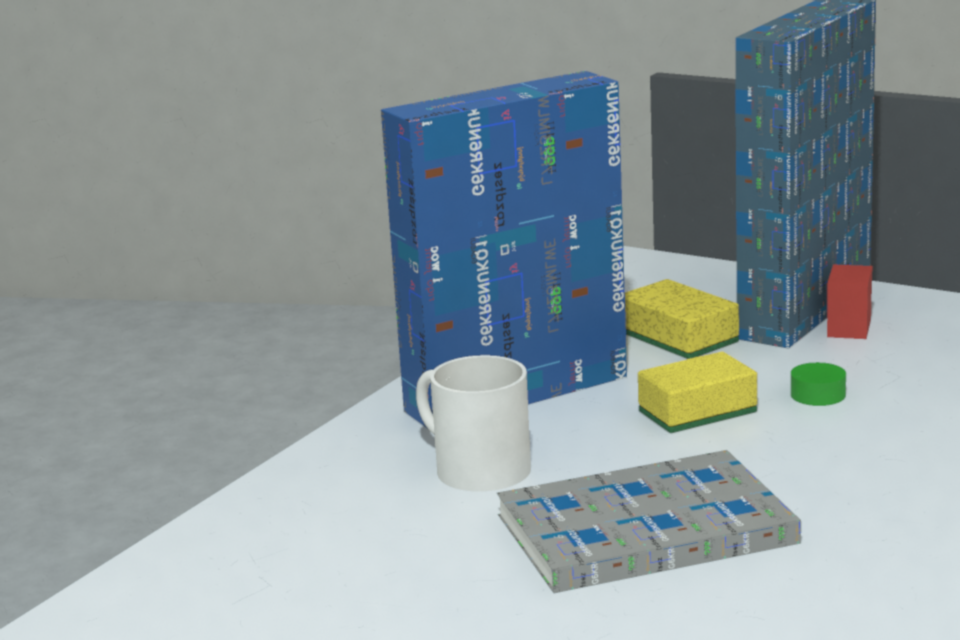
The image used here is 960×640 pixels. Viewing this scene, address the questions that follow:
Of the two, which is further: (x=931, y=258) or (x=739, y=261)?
(x=931, y=258)

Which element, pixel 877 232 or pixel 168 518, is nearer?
pixel 877 232

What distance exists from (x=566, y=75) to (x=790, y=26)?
231mm

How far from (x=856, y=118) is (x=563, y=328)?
393mm

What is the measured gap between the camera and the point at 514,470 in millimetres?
1529

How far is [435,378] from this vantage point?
1.54 m

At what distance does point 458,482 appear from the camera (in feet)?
5.02

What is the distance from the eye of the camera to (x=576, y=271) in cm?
167.0

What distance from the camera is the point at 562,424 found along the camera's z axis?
1.64m

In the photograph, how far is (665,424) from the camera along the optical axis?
1616 millimetres

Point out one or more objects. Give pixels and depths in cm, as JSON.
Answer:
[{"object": "mug", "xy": [478, 421], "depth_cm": 150.3}, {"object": "book", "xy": [646, 520], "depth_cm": 141.7}]

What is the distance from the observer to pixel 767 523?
55.19 inches

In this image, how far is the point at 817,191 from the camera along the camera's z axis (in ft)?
5.83

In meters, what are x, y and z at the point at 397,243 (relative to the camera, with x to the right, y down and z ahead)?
(-0.072, -0.067, 1.616)

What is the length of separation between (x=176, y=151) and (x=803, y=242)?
2778 mm

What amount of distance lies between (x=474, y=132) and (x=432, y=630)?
461 millimetres

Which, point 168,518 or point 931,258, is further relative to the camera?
point 168,518

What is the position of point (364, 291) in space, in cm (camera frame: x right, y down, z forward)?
(-27.4, -6.8, 435.8)
